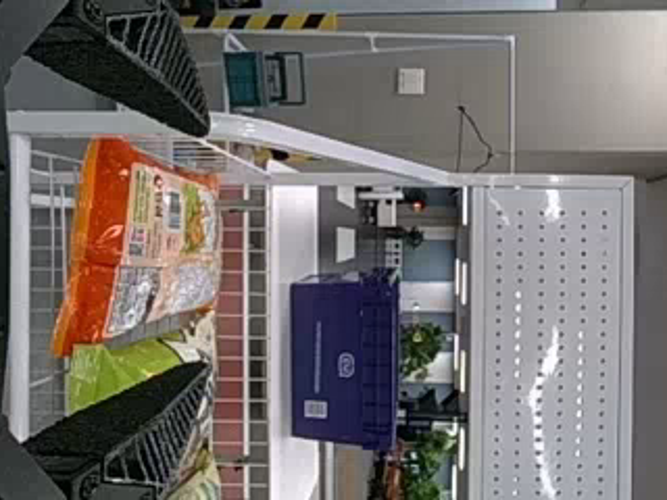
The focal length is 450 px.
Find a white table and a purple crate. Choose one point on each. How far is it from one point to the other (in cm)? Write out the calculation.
White table: pixel (294, 230), depth ≈ 147.8 cm
Purple crate: pixel (326, 353), depth ≈ 141.6 cm
Gap in the image plane ≈ 40.3 cm
Depth gap = 147.8 - 141.6 = 6.2 cm
Distance = sqrt(gap in the image plane^2 + depth gap^2) = sqrt(40.3^2 + 6.2^2) = 40.8 cm
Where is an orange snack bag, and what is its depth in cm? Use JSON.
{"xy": [96, 230], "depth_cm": 31.9}
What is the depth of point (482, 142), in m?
2.175
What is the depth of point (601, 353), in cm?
54.0
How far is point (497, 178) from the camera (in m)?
0.528
